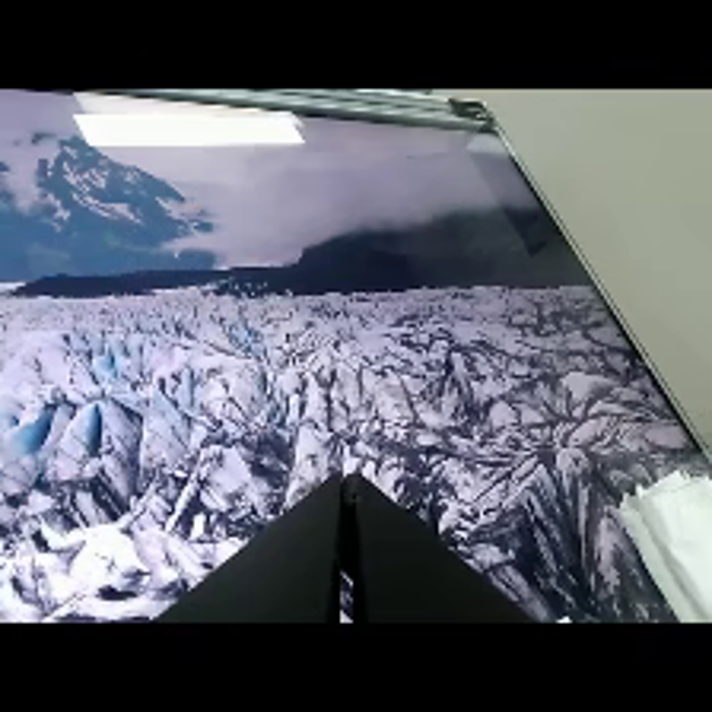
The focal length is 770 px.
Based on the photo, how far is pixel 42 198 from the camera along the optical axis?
2.612 feet

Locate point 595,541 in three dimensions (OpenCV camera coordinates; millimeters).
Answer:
(317, 209, 920)

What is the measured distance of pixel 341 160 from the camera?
108.7 cm

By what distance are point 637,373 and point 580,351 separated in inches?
4.43

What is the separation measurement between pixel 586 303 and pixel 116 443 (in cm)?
79.6

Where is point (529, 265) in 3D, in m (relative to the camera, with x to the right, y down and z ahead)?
(0.301, -0.160, 1.172)

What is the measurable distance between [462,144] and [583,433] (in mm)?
539

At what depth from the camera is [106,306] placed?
763 mm

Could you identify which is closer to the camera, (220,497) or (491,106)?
(220,497)

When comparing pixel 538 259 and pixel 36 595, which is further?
pixel 538 259

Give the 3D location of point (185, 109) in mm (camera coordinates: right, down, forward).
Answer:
(-190, -335, 984)

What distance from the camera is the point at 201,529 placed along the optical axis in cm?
68.4

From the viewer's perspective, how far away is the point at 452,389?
944 millimetres

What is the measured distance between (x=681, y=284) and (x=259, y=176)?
0.641m

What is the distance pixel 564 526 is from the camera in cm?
90.9

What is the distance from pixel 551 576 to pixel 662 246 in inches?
22.32

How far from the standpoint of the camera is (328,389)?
84.7 centimetres

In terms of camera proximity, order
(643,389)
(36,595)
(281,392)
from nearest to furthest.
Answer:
(36,595) < (281,392) < (643,389)

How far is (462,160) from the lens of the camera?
4.082 ft

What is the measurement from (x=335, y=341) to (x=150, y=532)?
330 millimetres

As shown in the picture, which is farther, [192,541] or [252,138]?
[252,138]

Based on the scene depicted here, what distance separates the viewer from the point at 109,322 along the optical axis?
0.754 metres

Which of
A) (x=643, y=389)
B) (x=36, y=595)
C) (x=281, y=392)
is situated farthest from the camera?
(x=643, y=389)
